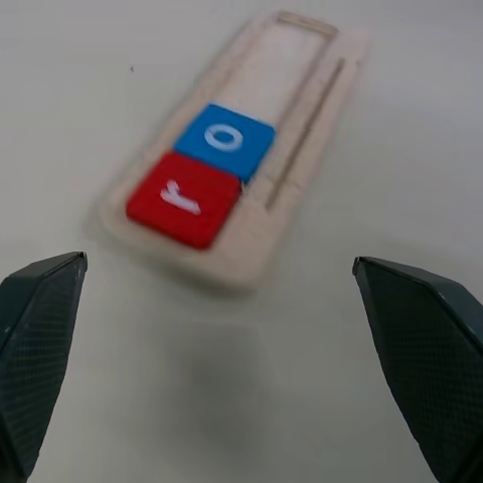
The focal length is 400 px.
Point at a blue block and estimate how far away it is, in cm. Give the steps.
Location: (223, 138)
Opposite edges: (191, 123), (262, 156)
Size in the image = √((262 - 191)² + (156 - 123)²) = 78 px
Real size ≈ 3.1 cm
Distance = focal length × real size / size in the image = 400 × 3.1 / 78 = 15.9 cm
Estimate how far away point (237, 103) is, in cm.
17.5
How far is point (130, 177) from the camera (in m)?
0.148
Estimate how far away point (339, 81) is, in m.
0.185
